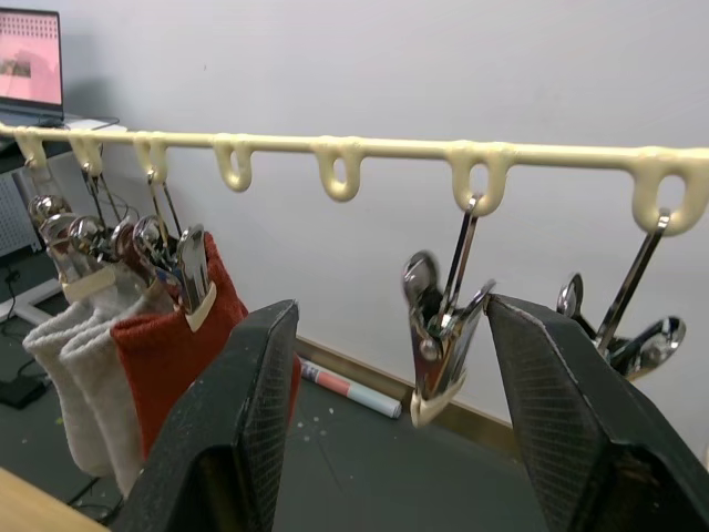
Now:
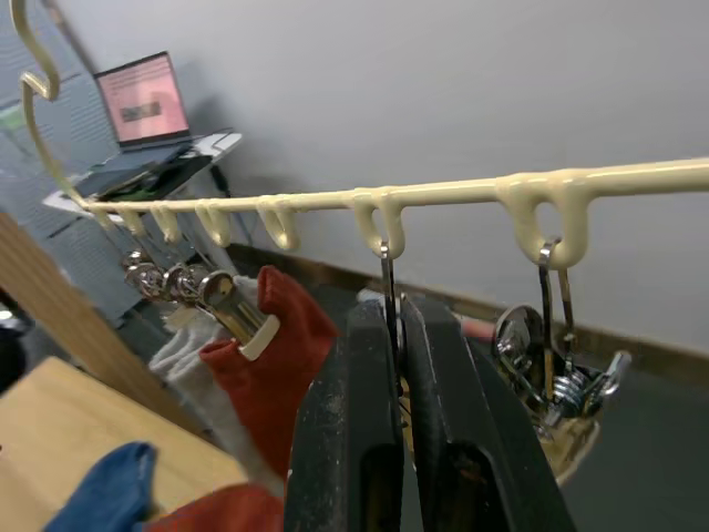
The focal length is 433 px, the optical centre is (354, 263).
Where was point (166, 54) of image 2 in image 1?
[56, 15]
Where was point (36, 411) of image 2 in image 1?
out of view
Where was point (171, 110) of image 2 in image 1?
[44, 77]
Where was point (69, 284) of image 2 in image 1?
out of view
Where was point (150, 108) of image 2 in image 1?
[14, 65]
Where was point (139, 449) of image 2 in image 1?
out of view
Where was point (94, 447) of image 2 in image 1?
out of view
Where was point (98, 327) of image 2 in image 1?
out of view
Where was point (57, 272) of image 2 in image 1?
out of view
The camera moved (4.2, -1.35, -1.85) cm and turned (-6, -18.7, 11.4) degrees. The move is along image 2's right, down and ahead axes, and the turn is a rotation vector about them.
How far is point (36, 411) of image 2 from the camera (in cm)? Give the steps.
Match in image 1: out of view, so can't triangulate
Depth by eye ≈ 47.4 cm
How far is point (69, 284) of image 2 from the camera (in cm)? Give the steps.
Match in image 1: out of view, so can't triangulate
Depth by eye ≈ 44.8 cm
